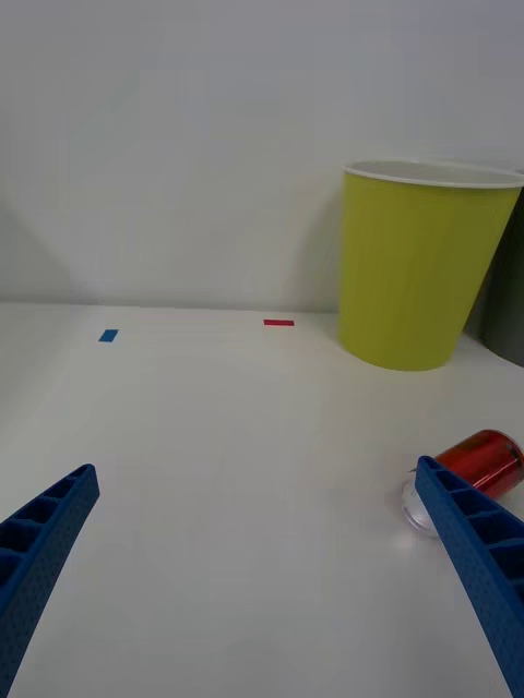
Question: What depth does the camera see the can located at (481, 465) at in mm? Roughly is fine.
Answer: 339 mm

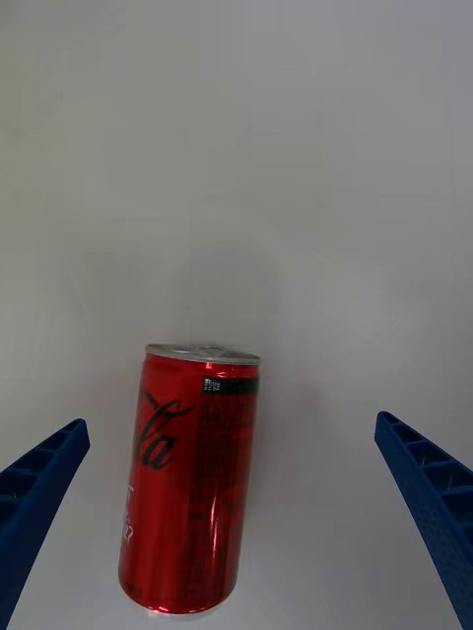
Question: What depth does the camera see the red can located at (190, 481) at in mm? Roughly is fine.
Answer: 152 mm

